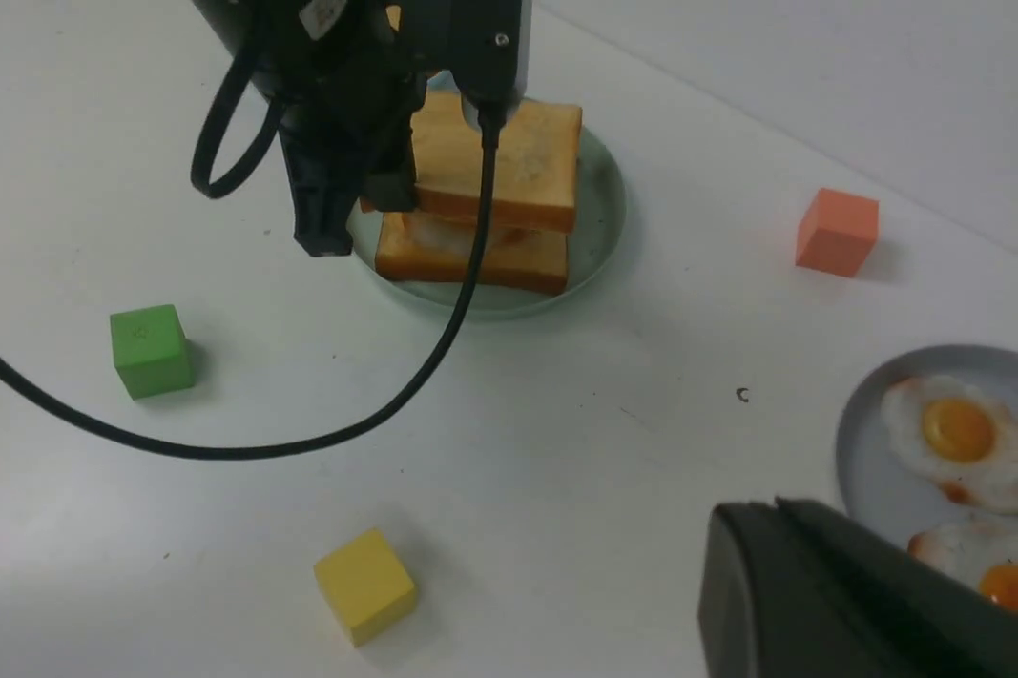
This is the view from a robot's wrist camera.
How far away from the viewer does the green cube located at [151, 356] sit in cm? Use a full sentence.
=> Seen from the camera, the green cube located at [151, 356] lies at a depth of 45.9 cm.
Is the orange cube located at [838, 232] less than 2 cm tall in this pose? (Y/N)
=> N
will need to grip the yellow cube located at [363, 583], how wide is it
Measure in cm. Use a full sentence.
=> The width of the yellow cube located at [363, 583] is 3.7 cm.
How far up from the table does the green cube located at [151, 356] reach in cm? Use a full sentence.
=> As it sits, the green cube located at [151, 356] is 3.5 cm tall.
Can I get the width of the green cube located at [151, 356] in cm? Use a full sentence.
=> The span of the green cube located at [151, 356] from edge to edge is 3.8 cm.
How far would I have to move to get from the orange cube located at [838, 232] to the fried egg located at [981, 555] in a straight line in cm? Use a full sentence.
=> The distance separating the orange cube located at [838, 232] and the fried egg located at [981, 555] is roughly 19.4 cm.
